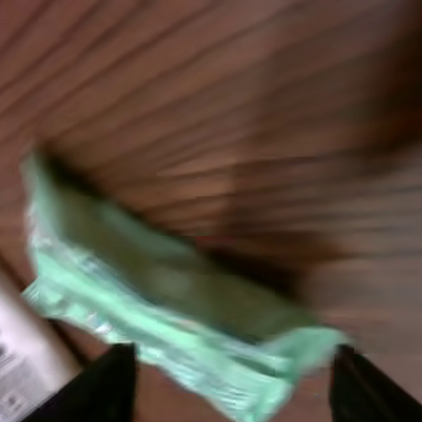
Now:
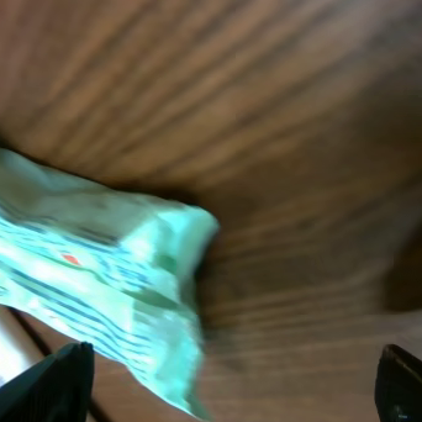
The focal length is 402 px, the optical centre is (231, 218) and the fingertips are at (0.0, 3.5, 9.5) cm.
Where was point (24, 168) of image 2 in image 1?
[122, 225]
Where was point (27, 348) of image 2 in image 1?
[58, 347]
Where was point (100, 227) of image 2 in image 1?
[232, 320]
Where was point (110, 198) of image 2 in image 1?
[229, 283]
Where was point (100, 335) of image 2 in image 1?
[195, 379]
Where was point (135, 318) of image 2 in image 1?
[237, 377]
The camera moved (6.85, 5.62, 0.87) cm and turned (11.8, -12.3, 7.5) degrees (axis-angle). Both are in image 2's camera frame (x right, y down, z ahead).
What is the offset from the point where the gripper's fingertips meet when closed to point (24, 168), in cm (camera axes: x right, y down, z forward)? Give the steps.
Match in image 1: (122, 225)
Lens distortion: small
Without the rotation = (122, 225) rotated by (-11.8, 12.3, -7.5) degrees = (216, 316)
Parallax in x = 216 - 24 = 192 px
Pixels from centre = 216 - 231 = -15 px
Depth = (focal length * move right - pixels from centre * move ahead) / parallax = (402 * 6.85 - (-15) * 0.87) / 192 = (2753.7 - (-13.05)) / 192 = 2766.75 / 192 = 14.4 cm
Right of the camera = (x - centre x) * depth / focal length = (24 - 231) * 14.4 / 402 = -7.4 cm
Down from the camera = (y - centre y) * depth / focal length = (168 - 218) * 14.4 / 402 = -1.8 cm
Offset = (right, down, depth) - fingertips = (-7.4, -1.8, 14.4) - (0.0, 3.5, 9.5) = (-7.4, -5.3, 4.9) cm
Would the fingertips close on that exact spot? no
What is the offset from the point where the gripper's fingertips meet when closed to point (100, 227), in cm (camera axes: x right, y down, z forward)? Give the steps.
Match in image 1: (232, 320)
Lens distortion: small
Without the rotation = (232, 320) rotated by (-11.8, 12.3, -7.5) degrees = (344, 412)
Parallax in x = 344 - 100 = 244 px
Pixels from centre = 344 - 231 = 113 px
Depth = (focal length * move right - pixels from centre * move ahead) / parallax = (402 * 6.85 - 113 * 0.87) / 244 = (2753.7 - 98.31) / 244 = 2655.39 / 244 = 10.9 cm
Right of the camera = (x - centre x) * depth / focal length = (100 - 231) * 10.9 / 402 = -3.6 cm
Down from the camera = (y - centre y) * depth / focal length = (227 - 218) * 10.9 / 402 = 0.2 cm
Offset = (right, down, depth) - fingertips = (-3.6, 0.2, 10.9) - (0.0, 3.5, 9.5) = (-3.6, -3.3, 1.4) cm
Would the fingertips close on that exact spot? no
